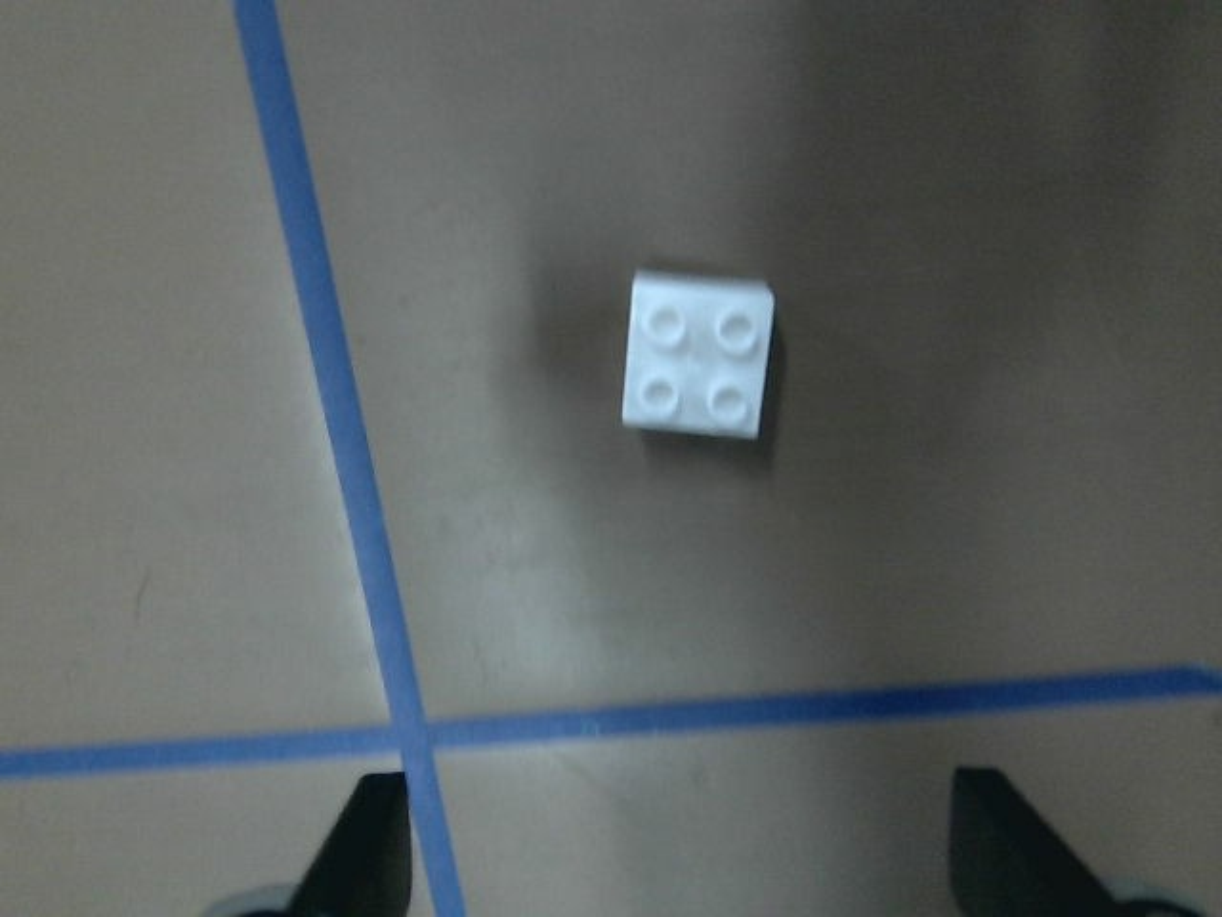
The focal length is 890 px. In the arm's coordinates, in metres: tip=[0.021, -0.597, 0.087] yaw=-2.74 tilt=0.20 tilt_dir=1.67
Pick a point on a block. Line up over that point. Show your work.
Block: pixel (697, 329)
Where the gripper would land: (681, 576)
Gap right in the picture: about 0.004 m
Gap up in the picture: about 0.070 m
Picture right, in the arm's axes = (cos(yaw), sin(yaw)) = (cos(-2.74), sin(-2.74)) = (-0.920, -0.391)
Picture up, in the arm's axes = (-sin(yaw), cos(yaw)) = (0.391, -0.920)
Move = gap right * picture right + gap up * picture up = 0.004 * (-0.920, -0.391) + 0.070 * (0.391, -0.920) = (0.024, -0.066) m
New position = tip + move = (0.021, -0.597) + (0.024, -0.066) = (0.045, -0.663) m
Distance to move = sqrt(0.024^2 + (-0.066)^2) = 0.070 m
Lined up to begin with (within 0.02 m)? 0.070 >= 0.02, so no
